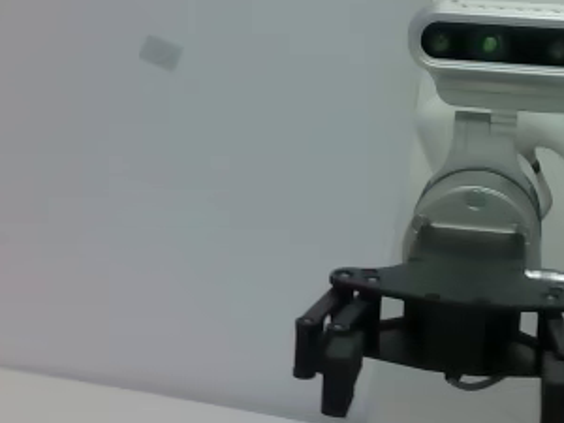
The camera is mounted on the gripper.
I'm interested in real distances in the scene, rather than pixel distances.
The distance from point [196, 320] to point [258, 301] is two inches.
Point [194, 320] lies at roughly thirty-five inches from the camera.
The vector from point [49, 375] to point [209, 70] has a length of ten inches.
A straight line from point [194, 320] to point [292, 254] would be four inches long.
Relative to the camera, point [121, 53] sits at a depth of thirty-five inches.
